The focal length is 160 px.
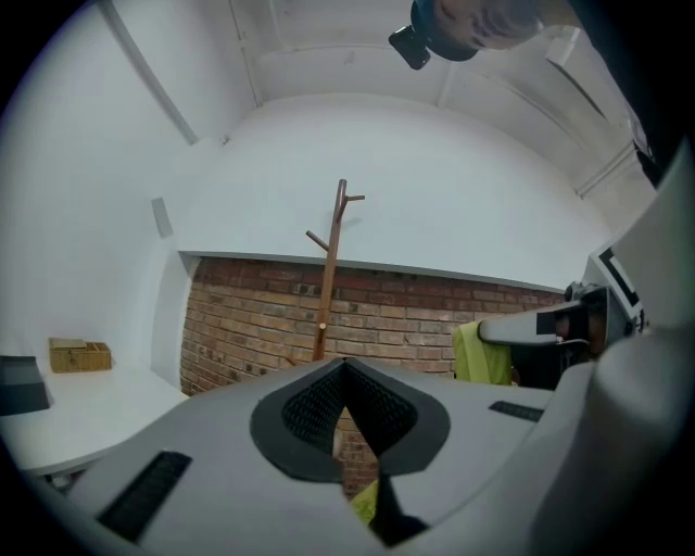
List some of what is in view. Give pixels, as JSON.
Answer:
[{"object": "backpack", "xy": [376, 508]}]

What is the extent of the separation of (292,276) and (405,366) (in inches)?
26.16

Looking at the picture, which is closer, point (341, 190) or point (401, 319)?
point (341, 190)

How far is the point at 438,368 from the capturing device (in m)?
0.633

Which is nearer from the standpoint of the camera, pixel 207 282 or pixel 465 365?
pixel 465 365

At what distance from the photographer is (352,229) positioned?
64.8cm

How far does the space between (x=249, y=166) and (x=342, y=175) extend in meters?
0.591

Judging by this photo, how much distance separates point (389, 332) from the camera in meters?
0.687

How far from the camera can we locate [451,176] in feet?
2.309

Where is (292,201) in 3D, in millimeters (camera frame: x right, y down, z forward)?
(-244, -355, 695)

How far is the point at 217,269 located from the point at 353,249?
2.563ft

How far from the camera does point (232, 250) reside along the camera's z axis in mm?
651

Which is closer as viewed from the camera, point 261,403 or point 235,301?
point 261,403

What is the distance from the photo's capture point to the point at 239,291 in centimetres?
75.8

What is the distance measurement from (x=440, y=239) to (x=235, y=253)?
0.907 meters

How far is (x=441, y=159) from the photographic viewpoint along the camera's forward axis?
0.743 metres

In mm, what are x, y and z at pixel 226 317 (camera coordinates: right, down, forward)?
(-615, 204, 724)

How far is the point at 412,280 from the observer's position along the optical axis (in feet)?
2.434
